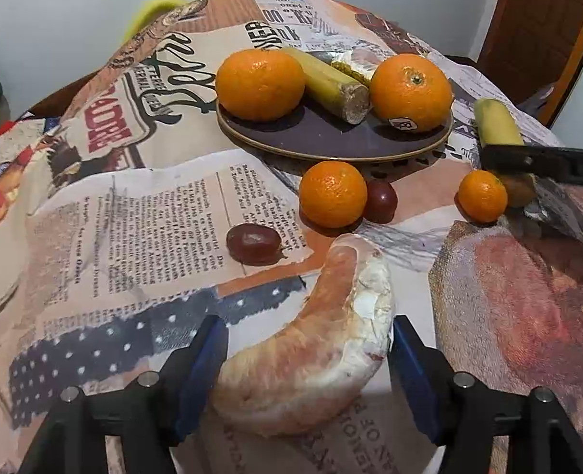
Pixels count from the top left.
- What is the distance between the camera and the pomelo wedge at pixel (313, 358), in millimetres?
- 91 millimetres
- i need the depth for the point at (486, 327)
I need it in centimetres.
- 11.2 centimetres
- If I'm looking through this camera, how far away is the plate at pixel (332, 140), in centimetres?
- 19.9 centimetres
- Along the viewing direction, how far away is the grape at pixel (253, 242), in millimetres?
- 136 millimetres
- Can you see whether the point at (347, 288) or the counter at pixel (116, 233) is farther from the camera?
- the counter at pixel (116, 233)
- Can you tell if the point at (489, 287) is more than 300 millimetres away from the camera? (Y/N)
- N
